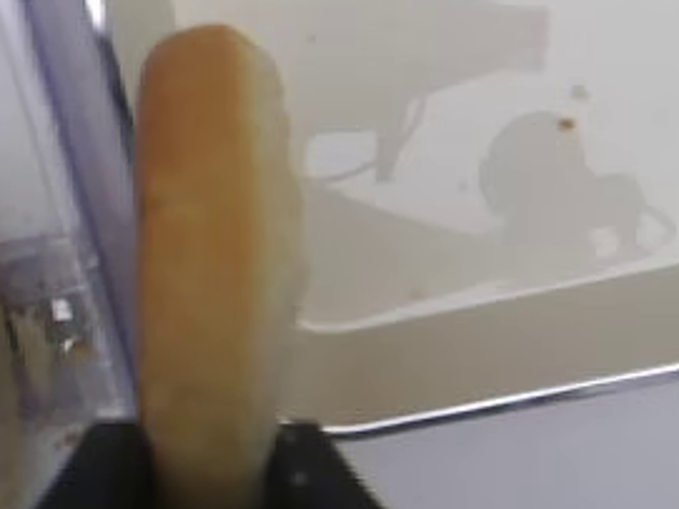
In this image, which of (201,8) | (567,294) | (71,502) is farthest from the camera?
(567,294)

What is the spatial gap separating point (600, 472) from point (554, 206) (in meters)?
0.059

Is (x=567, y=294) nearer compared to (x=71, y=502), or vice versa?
(x=71, y=502)

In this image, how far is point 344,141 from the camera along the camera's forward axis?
0.750 ft

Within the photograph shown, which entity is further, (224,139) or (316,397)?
(316,397)

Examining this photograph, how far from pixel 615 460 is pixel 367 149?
0.271 ft

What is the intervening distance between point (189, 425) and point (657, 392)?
0.161 meters

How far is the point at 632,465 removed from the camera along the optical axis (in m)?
0.256

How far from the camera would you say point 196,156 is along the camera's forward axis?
0.365 ft

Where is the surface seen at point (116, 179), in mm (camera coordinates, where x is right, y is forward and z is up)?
(-42, 231, 14)

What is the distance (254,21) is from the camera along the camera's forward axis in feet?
0.722

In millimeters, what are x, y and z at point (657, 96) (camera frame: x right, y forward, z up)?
(56, 227, 28)

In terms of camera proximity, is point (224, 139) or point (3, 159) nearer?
point (224, 139)

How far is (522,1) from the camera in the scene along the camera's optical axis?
220 millimetres

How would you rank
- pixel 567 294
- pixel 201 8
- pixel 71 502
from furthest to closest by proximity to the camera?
1. pixel 567 294
2. pixel 201 8
3. pixel 71 502

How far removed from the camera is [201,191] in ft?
0.360

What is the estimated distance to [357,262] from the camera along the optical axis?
23.7 cm

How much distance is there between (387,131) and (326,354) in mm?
45

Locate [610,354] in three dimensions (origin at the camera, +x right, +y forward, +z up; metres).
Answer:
(0.047, 0.225, -0.018)

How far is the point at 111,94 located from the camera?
0.697ft

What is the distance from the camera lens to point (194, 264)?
108mm

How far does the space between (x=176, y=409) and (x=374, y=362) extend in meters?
0.127

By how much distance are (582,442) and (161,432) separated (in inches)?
6.30
